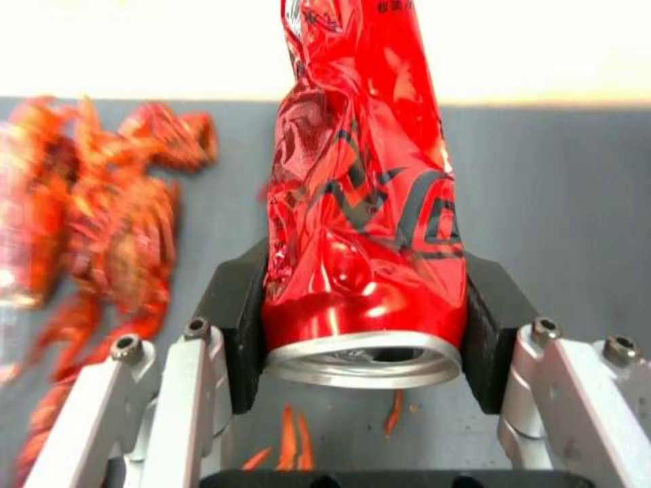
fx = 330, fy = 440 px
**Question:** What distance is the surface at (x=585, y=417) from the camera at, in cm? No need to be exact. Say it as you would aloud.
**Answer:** Seven centimetres

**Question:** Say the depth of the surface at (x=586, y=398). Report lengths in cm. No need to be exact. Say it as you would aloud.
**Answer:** Seven centimetres

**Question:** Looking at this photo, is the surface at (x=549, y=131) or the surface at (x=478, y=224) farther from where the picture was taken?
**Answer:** The surface at (x=549, y=131)

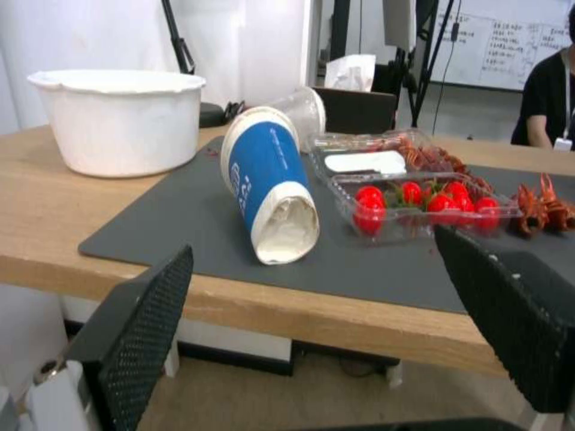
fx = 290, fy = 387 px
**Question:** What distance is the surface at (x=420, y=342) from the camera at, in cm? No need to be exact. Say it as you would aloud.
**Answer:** Twenty centimetres

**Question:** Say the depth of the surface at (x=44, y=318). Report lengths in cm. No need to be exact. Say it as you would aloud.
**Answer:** One hundred eleven centimetres

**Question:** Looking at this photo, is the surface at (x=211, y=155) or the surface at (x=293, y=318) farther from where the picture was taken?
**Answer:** The surface at (x=211, y=155)

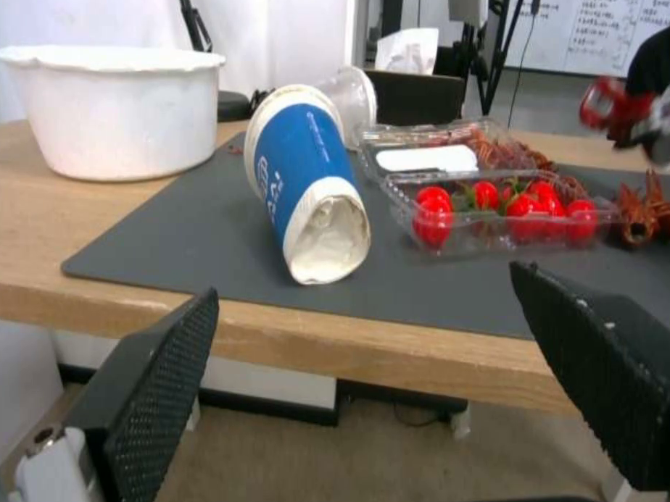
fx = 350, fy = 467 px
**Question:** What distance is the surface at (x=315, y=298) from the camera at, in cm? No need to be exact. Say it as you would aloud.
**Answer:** Twenty-three centimetres

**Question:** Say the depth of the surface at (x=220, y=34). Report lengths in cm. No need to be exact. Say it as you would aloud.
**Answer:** Seventy-eight centimetres

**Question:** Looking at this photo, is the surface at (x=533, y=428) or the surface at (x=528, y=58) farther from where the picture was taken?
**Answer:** The surface at (x=528, y=58)

